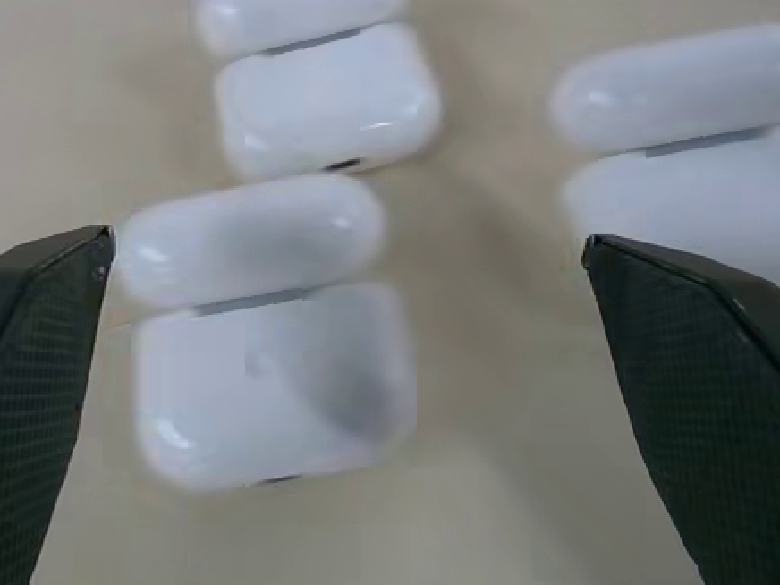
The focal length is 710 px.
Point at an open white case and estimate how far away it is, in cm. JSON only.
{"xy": [265, 351], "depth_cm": 12.6}
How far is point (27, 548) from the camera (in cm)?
7.0
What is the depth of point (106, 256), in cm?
10.0
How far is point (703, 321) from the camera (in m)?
0.073
